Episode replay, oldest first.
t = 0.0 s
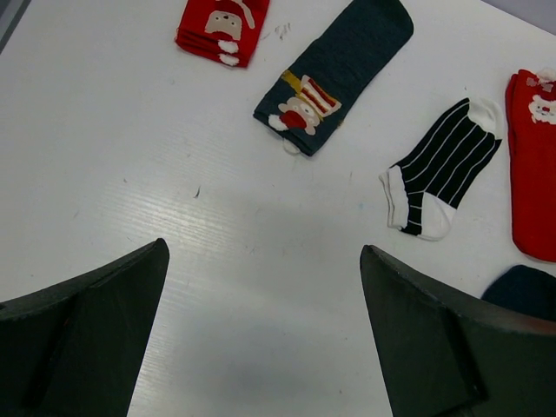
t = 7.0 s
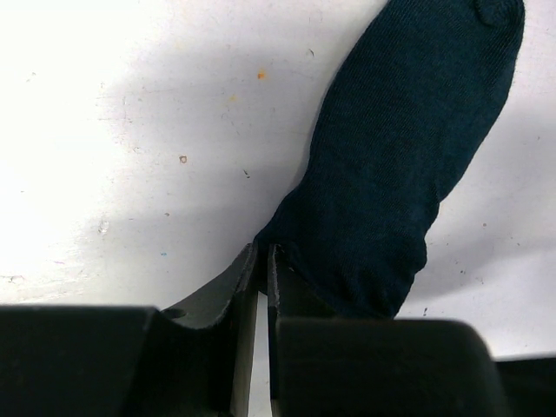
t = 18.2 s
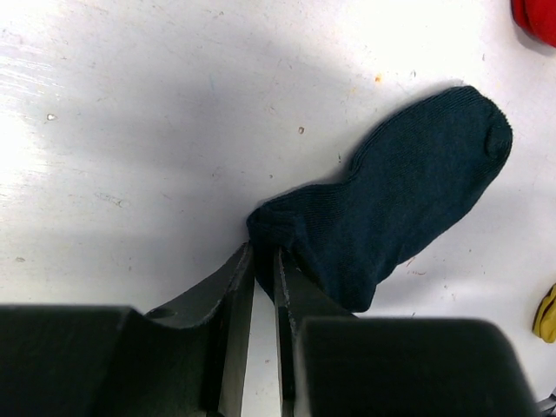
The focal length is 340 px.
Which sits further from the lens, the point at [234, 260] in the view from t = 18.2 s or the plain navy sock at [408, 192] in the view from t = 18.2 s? plain navy sock at [408, 192] in the view from t = 18.2 s
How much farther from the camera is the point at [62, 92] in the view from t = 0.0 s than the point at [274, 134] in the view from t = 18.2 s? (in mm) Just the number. 193
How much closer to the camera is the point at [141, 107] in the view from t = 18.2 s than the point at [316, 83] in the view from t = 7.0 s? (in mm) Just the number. 24
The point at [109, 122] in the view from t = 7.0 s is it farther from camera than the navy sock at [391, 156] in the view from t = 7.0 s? no
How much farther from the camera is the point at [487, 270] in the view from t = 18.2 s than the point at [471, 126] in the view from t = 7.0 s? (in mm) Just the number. 112
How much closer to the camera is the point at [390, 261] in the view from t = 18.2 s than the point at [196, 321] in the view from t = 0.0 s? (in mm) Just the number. 127
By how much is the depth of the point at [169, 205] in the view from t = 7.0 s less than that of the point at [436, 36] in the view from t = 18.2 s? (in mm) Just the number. 24
